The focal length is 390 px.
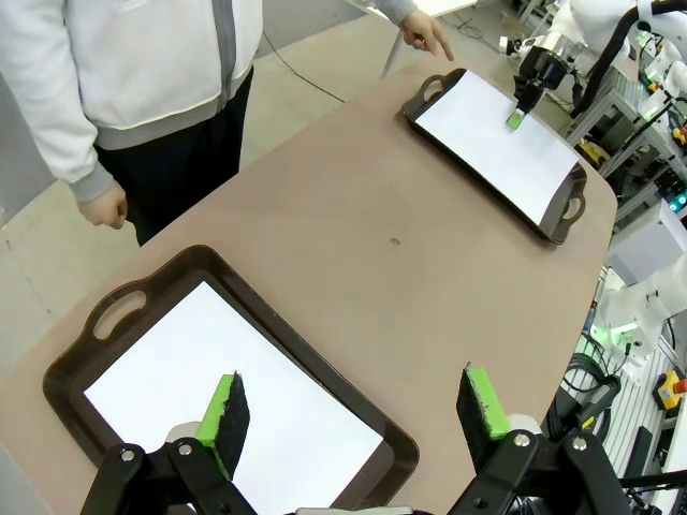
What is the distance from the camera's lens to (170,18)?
15.61 inches

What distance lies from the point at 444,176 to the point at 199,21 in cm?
47.1

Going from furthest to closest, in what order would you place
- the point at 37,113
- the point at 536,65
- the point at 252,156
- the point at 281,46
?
the point at 281,46, the point at 252,156, the point at 536,65, the point at 37,113

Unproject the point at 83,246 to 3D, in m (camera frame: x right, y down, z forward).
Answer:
(-1.031, -0.062, 1.308)

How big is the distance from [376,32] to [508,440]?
284.7 cm

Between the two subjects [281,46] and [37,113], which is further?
[281,46]

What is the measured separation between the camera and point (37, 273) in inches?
47.66

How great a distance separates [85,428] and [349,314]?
368 mm

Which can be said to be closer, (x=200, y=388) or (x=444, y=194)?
(x=200, y=388)

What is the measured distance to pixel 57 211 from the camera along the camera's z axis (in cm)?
133.2

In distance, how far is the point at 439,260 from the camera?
1.892ft

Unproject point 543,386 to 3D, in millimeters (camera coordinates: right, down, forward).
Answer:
(316, 196, 529)

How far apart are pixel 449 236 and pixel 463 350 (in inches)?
7.21

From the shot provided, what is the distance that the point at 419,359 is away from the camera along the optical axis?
1.647 feet

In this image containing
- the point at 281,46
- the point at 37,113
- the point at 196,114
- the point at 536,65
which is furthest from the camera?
the point at 281,46

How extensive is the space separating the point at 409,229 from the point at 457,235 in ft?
0.28

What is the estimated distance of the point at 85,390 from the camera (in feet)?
1.23

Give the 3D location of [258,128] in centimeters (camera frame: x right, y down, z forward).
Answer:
(-40.5, -64.7, 177.6)

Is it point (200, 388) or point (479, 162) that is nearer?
point (200, 388)

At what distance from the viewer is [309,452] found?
1.359ft

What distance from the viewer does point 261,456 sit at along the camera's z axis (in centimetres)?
39.9

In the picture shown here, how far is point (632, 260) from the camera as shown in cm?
177.3

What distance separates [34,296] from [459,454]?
1.54 meters
